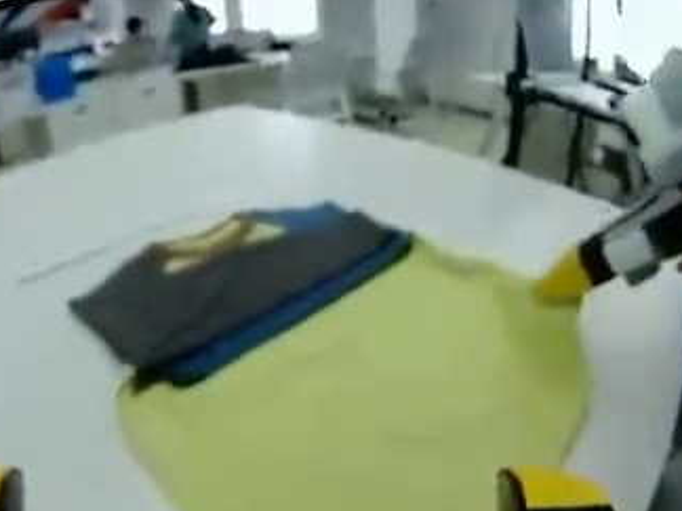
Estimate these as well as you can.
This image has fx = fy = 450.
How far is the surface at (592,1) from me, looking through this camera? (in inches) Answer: ~55.5 inches
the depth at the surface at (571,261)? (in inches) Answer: ~10.9 inches
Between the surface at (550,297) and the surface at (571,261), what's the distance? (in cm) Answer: ~3.1 centimeters
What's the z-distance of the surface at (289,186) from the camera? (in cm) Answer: ~64.3 centimeters
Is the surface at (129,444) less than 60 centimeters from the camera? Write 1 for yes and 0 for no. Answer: 1
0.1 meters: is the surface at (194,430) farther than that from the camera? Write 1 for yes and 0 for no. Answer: 1
